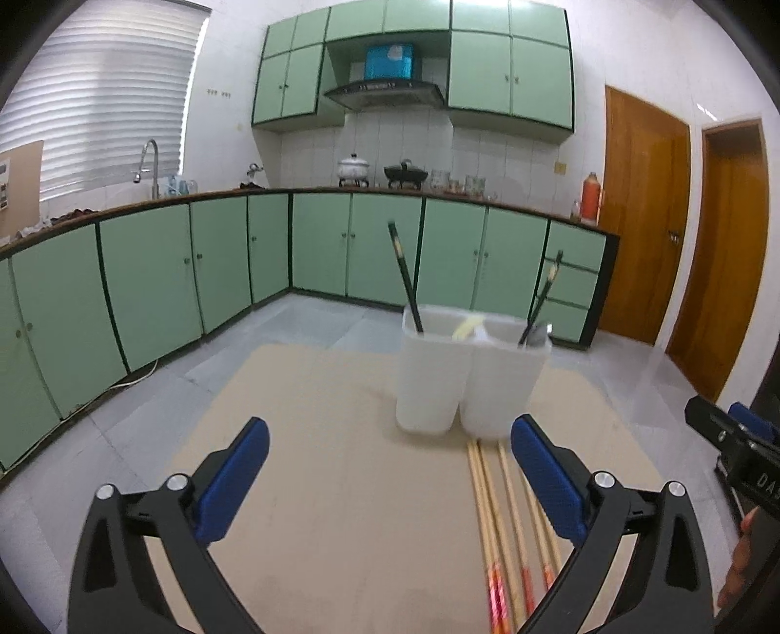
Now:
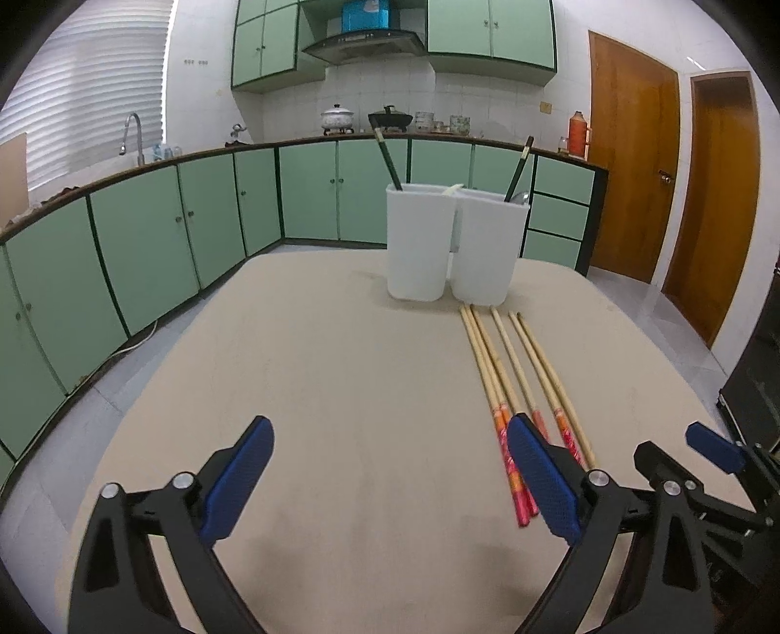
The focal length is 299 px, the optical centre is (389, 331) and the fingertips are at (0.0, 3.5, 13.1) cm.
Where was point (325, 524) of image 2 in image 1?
out of view
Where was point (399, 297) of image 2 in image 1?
[408, 428]
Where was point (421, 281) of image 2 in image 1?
[432, 414]
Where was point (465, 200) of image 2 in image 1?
[483, 347]
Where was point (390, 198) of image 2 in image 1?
[409, 341]
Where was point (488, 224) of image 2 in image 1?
[504, 369]
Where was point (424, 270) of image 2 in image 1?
[435, 405]
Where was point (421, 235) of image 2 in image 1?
[438, 379]
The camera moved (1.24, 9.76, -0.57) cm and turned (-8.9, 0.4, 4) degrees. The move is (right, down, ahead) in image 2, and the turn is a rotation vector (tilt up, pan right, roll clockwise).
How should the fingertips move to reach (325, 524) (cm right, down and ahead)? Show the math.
In image 1: out of view, so can't triangulate
Depth by eye ≈ 13.8 cm
Right of the camera ≈ -3.5 cm
Down from the camera ≈ 10.7 cm
Offset = (right, down, depth) − fingertips = (-3.5, 10.7, 13.8) − (0.0, 3.5, 13.1) = (-3.5, 7.2, 0.7) cm
Between the fingers? no
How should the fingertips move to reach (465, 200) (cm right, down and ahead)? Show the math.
In image 1: (483, 347)
Lens distortion: too large to triangulate
Depth by eye ≈ 27.0 cm
Right of the camera ≈ 7.6 cm
Down from the camera ≈ -13.0 cm
Offset = (right, down, depth) − fingertips = (7.6, -13.0, 27.0) − (0.0, 3.5, 13.1) = (7.6, -16.5, 13.9) cm
Between the fingers? no
